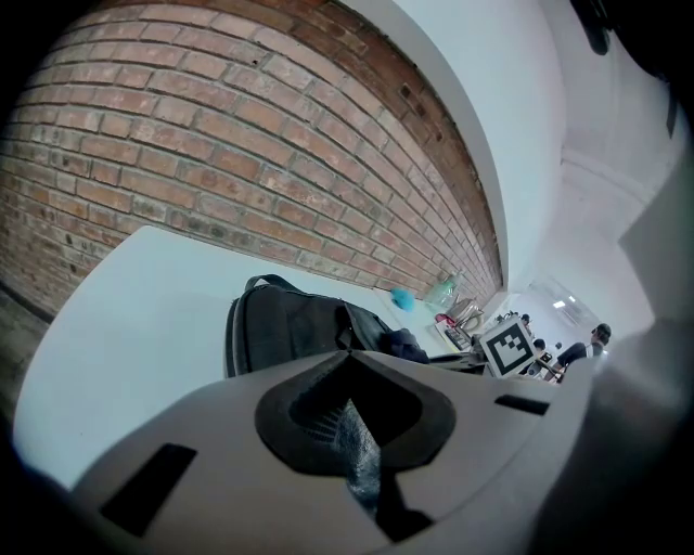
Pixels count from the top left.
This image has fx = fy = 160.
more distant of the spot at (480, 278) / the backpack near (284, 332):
The spot at (480, 278)
